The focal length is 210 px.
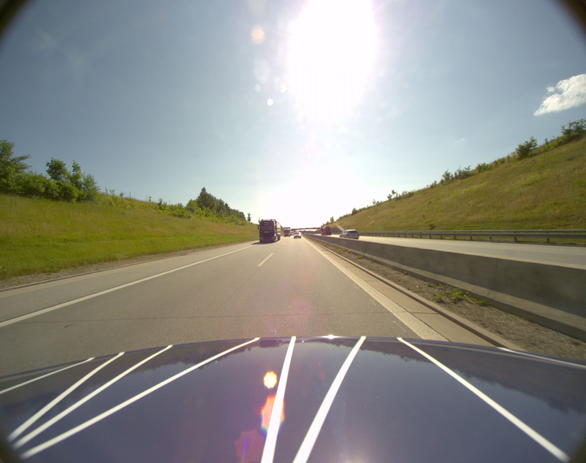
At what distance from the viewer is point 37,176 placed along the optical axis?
19752mm

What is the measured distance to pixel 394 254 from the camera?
24.9 feet

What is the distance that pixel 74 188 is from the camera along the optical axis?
19.4 metres

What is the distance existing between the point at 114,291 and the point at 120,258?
8497 millimetres

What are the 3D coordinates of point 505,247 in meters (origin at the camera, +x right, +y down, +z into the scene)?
(14.07, 0.91, 13.67)

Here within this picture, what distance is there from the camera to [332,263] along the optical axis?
10.5 meters

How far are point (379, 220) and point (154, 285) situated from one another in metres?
62.3

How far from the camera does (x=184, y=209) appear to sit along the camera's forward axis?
136 feet

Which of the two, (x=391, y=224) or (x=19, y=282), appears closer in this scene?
(x=19, y=282)

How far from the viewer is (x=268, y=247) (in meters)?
22.8

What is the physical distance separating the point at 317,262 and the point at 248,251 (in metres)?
9.43

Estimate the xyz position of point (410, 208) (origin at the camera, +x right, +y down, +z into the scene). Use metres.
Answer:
(29.13, -6.38, 51.52)

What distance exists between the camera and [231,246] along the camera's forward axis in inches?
1068

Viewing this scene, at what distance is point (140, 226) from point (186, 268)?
50.7ft

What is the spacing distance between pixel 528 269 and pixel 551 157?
41.4 m

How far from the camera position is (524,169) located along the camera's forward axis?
32955 millimetres

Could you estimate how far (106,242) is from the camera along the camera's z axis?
1467cm

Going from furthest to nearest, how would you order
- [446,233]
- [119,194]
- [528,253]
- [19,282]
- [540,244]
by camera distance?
[119,194], [446,233], [540,244], [528,253], [19,282]

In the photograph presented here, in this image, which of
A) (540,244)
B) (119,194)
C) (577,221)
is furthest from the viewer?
(119,194)

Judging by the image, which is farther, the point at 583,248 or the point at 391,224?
the point at 391,224

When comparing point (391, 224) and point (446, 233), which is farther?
point (391, 224)

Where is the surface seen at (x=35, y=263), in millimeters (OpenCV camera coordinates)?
(-11549, 1309, 9179)

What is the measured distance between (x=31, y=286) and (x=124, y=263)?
5.32 m
